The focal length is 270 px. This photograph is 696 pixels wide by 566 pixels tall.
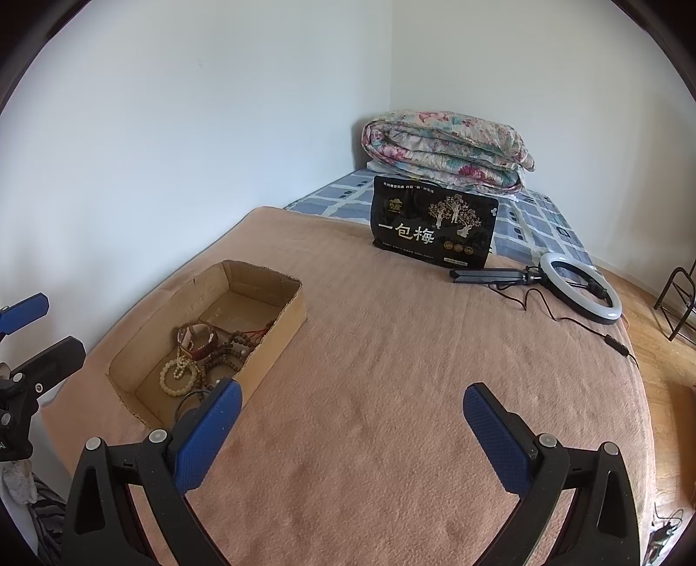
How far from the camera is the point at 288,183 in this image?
76.5cm

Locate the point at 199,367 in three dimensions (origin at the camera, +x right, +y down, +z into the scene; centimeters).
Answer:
(-19.9, 8.5, 31.0)

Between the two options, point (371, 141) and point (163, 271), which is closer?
point (163, 271)

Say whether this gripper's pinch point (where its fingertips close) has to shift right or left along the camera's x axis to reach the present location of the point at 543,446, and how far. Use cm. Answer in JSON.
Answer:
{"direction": "right", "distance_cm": 6.0}

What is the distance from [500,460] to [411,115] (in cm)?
118.0

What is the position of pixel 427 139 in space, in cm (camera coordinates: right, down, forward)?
(32.3, -67.8, 92.9)

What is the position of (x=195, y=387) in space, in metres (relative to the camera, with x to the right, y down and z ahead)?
(-0.194, 0.106, 0.284)

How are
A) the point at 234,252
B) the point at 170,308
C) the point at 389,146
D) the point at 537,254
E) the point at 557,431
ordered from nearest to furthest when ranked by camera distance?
the point at 557,431 < the point at 170,308 < the point at 234,252 < the point at 537,254 < the point at 389,146

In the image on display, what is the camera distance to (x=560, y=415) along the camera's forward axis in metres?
0.247

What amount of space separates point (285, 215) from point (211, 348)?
0.438 meters

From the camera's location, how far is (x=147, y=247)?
41.3cm

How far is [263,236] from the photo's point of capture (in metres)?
0.582

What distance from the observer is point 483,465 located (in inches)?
8.65

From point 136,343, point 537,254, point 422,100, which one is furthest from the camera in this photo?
point 422,100

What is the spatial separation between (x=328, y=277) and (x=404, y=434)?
296mm

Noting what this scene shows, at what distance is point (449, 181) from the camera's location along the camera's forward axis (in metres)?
1.002

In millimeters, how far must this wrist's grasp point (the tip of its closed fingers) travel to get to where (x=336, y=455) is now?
161

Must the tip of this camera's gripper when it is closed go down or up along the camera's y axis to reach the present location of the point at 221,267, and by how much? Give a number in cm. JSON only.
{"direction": "up", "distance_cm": 9.4}

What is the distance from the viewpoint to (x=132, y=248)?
0.380 meters

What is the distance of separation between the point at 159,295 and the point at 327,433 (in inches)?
16.04

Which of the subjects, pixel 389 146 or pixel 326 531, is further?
pixel 389 146

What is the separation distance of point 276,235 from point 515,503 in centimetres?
64.1

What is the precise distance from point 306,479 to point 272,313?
0.240 meters

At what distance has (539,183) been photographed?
1146 millimetres

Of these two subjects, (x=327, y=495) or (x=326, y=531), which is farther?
(x=327, y=495)

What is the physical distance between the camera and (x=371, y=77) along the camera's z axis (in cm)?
96.6

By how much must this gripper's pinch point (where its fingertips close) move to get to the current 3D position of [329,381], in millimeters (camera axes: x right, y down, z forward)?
(-25, 57, 179)
